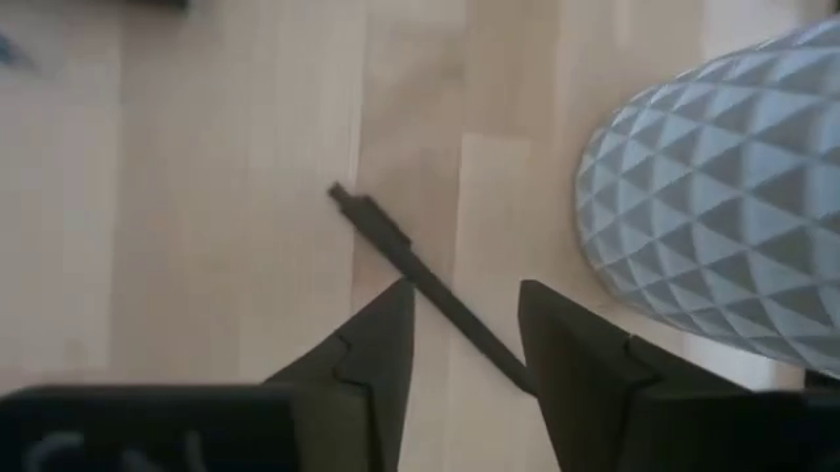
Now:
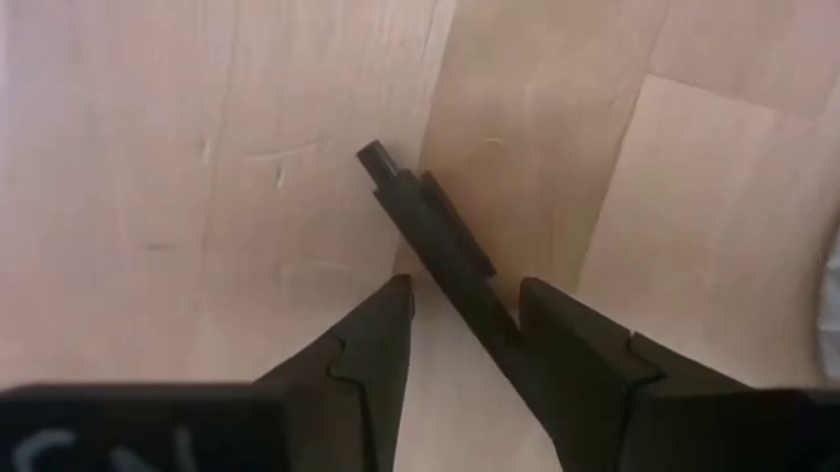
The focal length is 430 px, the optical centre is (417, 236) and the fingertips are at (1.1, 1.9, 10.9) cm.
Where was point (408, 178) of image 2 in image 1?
[357, 199]
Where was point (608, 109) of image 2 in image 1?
[447, 154]
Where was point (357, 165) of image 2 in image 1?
[327, 197]
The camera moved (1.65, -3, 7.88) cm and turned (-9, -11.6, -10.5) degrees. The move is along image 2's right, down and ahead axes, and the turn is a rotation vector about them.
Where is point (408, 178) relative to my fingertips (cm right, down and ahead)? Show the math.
Same point in image 1: (357, 199)
Lens distortion: small
Corrected for the turn = (357, 199) rotated by (9, 11.6, 10.5) degrees = (458, 127)
Disparity in y = 127 − 178 = -51 px
Pixels from centre = 127 − 236 = -109 px
Depth = (focal length × move down − pixels from centre × move ahead) ÷ disparity = (430 × (-3) − (-109) × 7.88) ÷ (-51) = (-1290 − (-858.92)) ÷ (-51) = -431.08 ÷ (-51) = 8.5 cm
Right of the camera = (x − centre x) × depth ÷ focal length = (408 − 417) × 8.5 ÷ 430 = -0.2 cm
Down from the camera = (y − centre y) × depth ÷ focal length = (178 − 236) × 8.5 ÷ 430 = -1.1 cm
Offset = (right, down, depth) − fingertips = (-0.2, -1.1, 8.5) − (1.1, 1.9, 10.9) = (-1.3, -3.0, -2.4) cm
Between the fingers? no
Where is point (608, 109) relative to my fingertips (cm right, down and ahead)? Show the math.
Same point in image 1: (447, 154)
Lens distortion: small
Corrected for the turn = (447, 154) rotated by (9, 11.6, 10.5) degrees = (563, 92)
Disparity in x = 563 − 608 = -45 px
Pixels from centre = 563 − 417 = 146 px
Depth = (focal length × move right − pixels from centre × move ahead) ÷ disparity = (430 × 1.65 − 146 × 7.88) ÷ (-45) = (709.5 − 1150.48) ÷ (-45) = -440.98 ÷ (-45) = 9.8 cm
Right of the camera = (x − centre x) × depth ÷ focal length = (608 − 417) × 9.8 ÷ 430 = 4.4 cm
Down from the camera = (y − centre y) × depth ÷ focal length = (109 − 236) × 9.8 ÷ 430 = -2.9 cm
Offset = (right, down, depth) − fingertips = (4.4, -2.9, 9.8) − (1.1, 1.9, 10.9) = (3.3, -4.8, -1.1) cm
Between the fingers? no
